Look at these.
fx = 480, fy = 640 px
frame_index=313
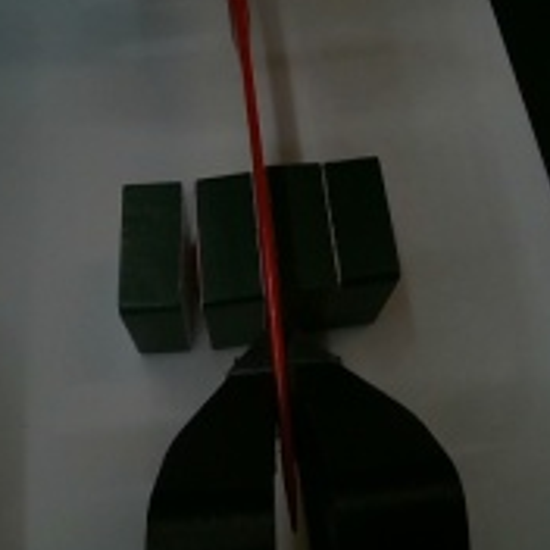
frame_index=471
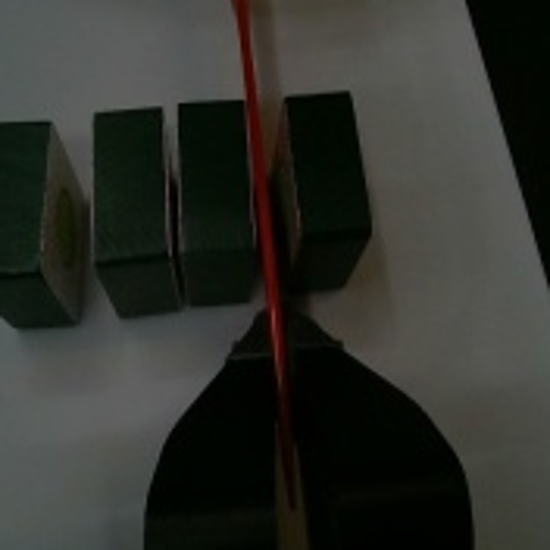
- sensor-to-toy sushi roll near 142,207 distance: 12.8 cm
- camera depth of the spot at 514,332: 16.3 cm
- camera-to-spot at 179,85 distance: 18.2 cm
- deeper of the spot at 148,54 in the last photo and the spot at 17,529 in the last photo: The spot at 148,54 in the last photo
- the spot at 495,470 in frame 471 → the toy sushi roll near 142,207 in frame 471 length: 12.1 cm
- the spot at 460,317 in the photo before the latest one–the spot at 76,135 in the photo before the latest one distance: 16.8 cm
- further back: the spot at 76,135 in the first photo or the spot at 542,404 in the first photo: The spot at 76,135 in the first photo
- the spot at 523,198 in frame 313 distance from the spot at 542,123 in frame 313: 3.3 cm
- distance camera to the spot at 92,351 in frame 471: 15.5 cm
